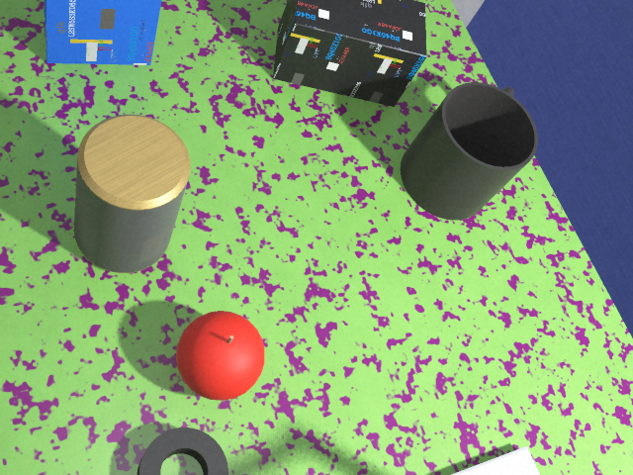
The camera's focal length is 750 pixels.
[request] What is the distance between the mug at [481, 135] and the can at [129, 191], measured point to point in m? Leave out the unit.
[reply] 0.357
[request] How long would a straight line from point [558, 212] to the box at [352, 47] be in m? Leave out the unit.
[reply] 0.255
[request] Check which of point [558, 212] and the can at [129, 191] is farther from the camera.
[reply] point [558, 212]
[request] the depth at the box at [352, 47] in m? Leave out the unit.
[reply] 0.658
[request] Which of point [265, 284] or the mug at [481, 135] is the shorter distance from the camera?
[reply] point [265, 284]
